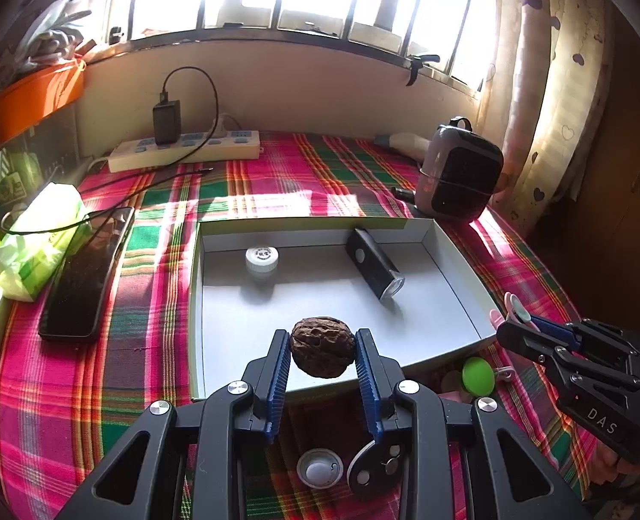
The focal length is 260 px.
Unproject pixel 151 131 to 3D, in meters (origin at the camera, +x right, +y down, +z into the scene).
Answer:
(-0.326, -0.252, 0.391)

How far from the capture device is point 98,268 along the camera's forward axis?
0.586 feet

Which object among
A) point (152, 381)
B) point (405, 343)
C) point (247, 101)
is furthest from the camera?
point (247, 101)

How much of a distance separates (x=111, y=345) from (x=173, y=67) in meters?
0.46

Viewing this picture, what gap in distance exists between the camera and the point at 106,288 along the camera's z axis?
167 millimetres

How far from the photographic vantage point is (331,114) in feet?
1.63

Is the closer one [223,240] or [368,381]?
[368,381]

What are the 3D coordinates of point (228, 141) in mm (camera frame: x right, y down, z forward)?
(-142, -186, 365)

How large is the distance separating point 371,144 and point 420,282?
0.40 meters

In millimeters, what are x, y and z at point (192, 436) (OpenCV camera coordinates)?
(-40, 54, 61)

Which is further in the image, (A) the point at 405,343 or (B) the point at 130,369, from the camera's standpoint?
(A) the point at 405,343

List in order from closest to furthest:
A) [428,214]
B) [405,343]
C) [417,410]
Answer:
[417,410] → [405,343] → [428,214]

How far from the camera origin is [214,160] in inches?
14.25

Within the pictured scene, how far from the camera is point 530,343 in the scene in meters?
0.12

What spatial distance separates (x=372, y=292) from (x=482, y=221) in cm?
30.6

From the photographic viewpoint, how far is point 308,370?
107 mm

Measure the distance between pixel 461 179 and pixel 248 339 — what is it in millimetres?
312

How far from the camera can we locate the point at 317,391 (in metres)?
0.13

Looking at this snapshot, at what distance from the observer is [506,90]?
0.37 meters

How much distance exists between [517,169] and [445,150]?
0.972 ft

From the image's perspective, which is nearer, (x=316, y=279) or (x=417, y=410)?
(x=417, y=410)

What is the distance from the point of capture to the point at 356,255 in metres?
0.24

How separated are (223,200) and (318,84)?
337 mm
